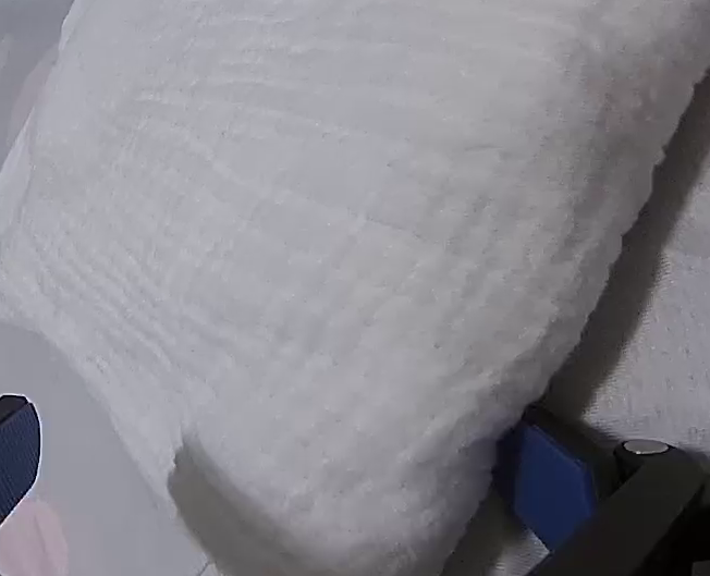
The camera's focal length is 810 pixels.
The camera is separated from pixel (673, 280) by 12.5 cm.
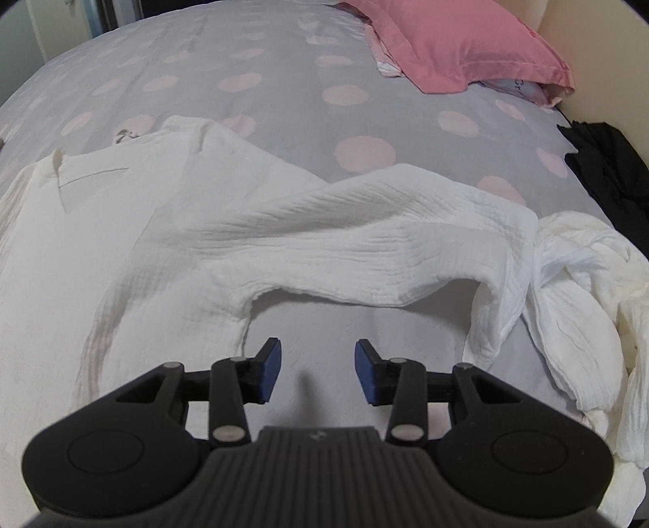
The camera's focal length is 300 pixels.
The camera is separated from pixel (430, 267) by 21.9 cm.
